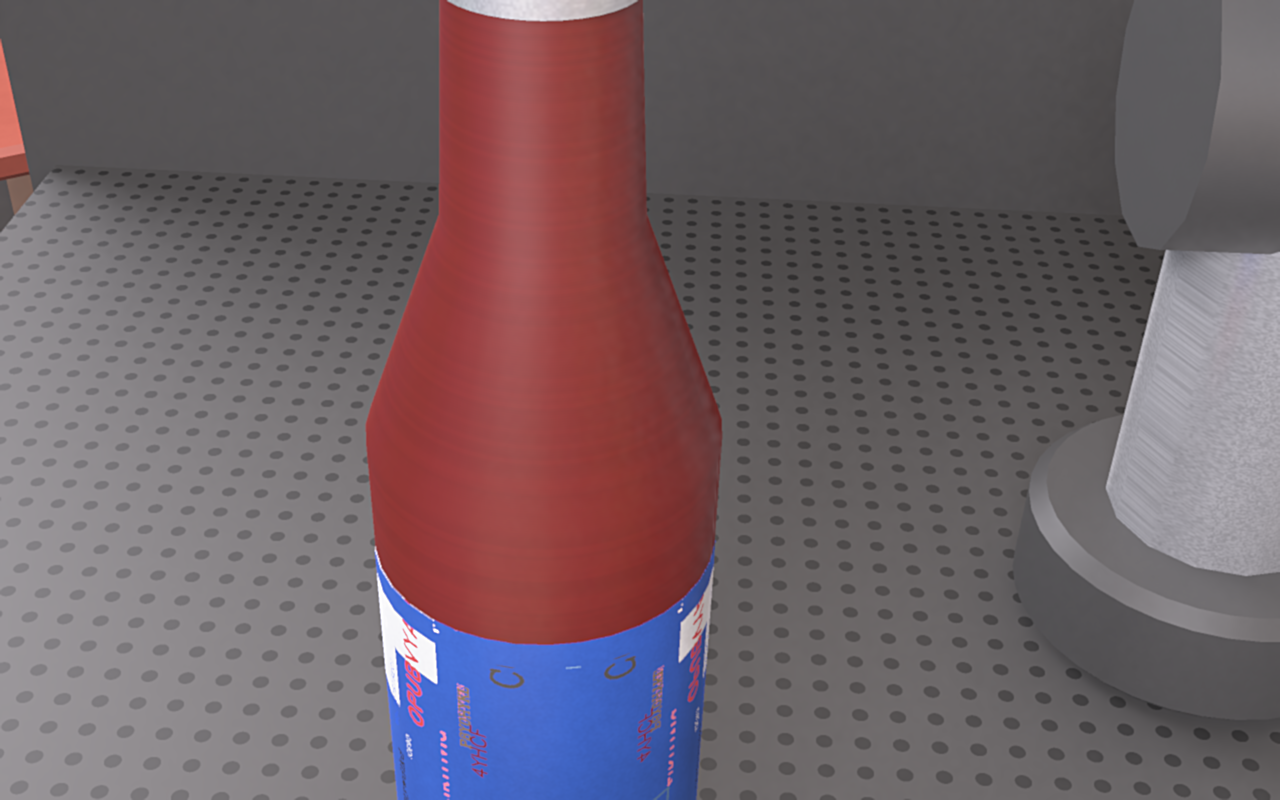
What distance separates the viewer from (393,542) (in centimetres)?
25.2

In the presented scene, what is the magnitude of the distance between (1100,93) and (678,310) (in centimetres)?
40.5

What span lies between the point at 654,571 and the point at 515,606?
2.3 cm

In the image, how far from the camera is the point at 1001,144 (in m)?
0.612

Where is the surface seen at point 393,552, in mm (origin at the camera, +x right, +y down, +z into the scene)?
(-41, 25, 254)

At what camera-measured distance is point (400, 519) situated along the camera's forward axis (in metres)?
0.247

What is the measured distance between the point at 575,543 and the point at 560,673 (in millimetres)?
27

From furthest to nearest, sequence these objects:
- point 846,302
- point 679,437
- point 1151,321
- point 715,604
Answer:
point 846,302 → point 715,604 → point 1151,321 → point 679,437

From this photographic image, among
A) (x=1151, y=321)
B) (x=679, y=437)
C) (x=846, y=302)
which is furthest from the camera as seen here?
(x=846, y=302)

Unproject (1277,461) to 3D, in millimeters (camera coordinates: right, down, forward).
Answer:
(153, 15, 371)

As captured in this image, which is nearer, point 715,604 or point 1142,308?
point 715,604

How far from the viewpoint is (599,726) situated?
0.262 m

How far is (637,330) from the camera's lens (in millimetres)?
234

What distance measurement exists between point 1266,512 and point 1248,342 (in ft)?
0.159

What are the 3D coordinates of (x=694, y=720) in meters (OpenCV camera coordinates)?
(0.010, 0.059, 0.285)

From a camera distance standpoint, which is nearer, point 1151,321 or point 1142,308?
point 1151,321

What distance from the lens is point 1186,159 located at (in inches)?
12.98

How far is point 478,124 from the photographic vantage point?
216 millimetres

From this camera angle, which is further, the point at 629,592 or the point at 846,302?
the point at 846,302

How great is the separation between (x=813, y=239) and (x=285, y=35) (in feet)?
0.723

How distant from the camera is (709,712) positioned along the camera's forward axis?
394mm

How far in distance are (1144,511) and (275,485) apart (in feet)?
0.819

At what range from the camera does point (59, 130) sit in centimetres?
62.8
